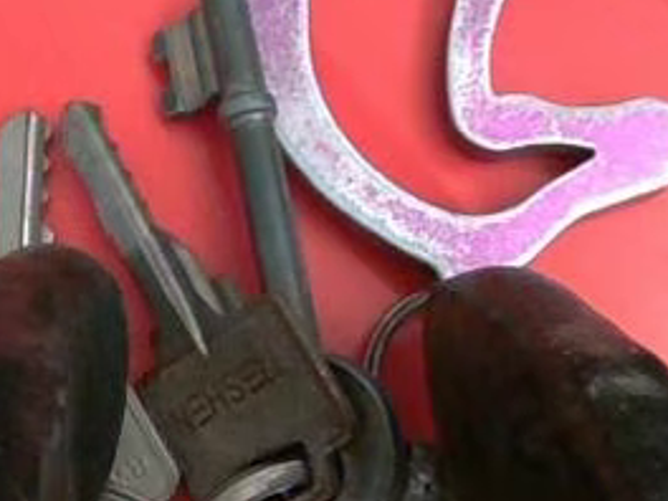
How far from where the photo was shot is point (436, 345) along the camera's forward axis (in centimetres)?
10.1

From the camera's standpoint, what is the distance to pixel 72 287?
3.65 inches

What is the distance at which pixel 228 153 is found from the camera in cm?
11.5

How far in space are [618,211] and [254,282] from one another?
0.04 meters

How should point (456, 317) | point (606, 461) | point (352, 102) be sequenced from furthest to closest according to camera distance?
point (352, 102)
point (456, 317)
point (606, 461)

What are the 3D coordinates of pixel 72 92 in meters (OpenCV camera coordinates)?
(-0.031, -0.018, 0.115)

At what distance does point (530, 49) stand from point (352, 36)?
21 mm

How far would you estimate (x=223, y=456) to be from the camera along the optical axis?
4.29 inches

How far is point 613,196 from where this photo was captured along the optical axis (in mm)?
120

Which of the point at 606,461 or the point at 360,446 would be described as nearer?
the point at 606,461

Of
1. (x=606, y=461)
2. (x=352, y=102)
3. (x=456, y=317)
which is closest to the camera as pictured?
(x=606, y=461)

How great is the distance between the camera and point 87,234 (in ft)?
0.39

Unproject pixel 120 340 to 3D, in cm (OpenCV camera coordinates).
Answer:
(-2.0, 0.8, 9.5)

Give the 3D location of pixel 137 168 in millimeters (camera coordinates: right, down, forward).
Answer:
(-23, -9, 114)

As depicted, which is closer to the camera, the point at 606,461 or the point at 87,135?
the point at 606,461

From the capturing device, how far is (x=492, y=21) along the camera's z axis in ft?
0.41

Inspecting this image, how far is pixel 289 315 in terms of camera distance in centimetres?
11.3

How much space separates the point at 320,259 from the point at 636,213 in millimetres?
36

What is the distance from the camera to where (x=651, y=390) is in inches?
2.88

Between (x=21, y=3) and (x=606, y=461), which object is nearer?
(x=606, y=461)

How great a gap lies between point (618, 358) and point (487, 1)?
0.195ft
